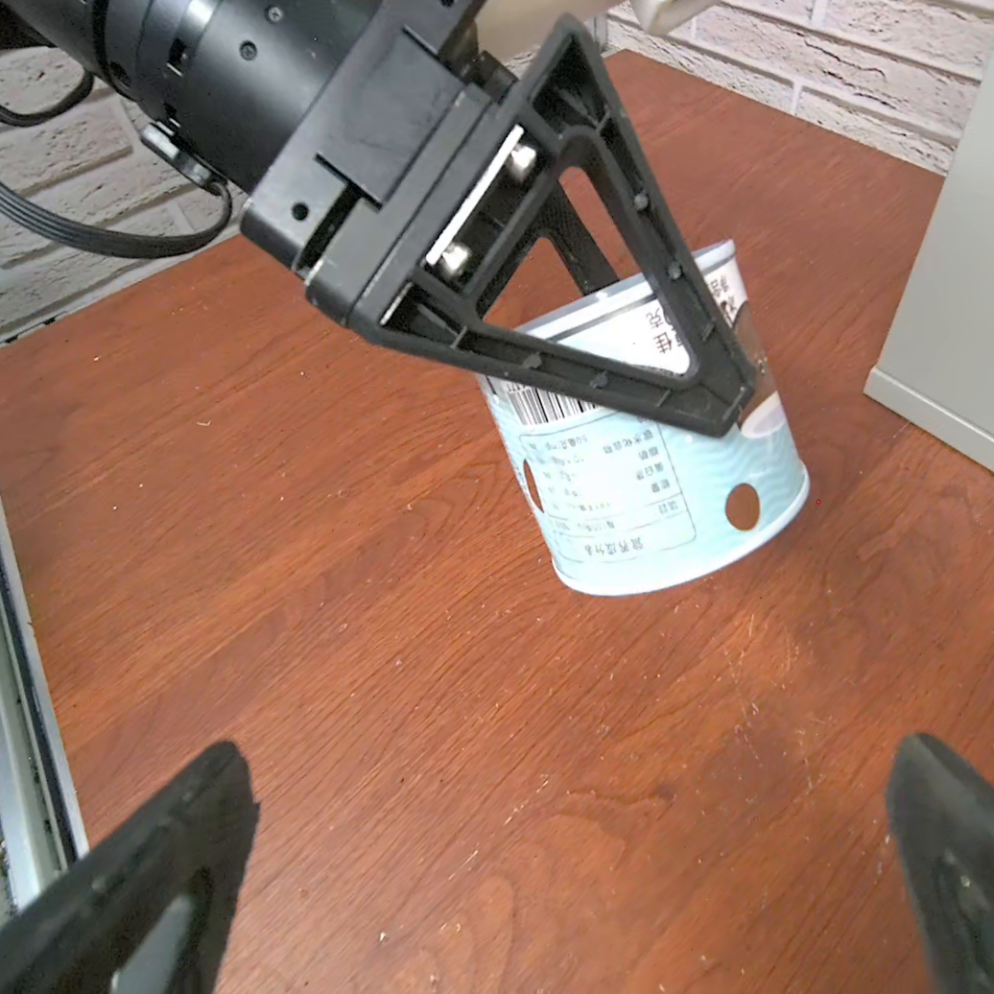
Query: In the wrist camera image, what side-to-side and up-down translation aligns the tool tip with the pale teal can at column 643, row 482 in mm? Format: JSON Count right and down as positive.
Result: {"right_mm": 19, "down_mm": -7}
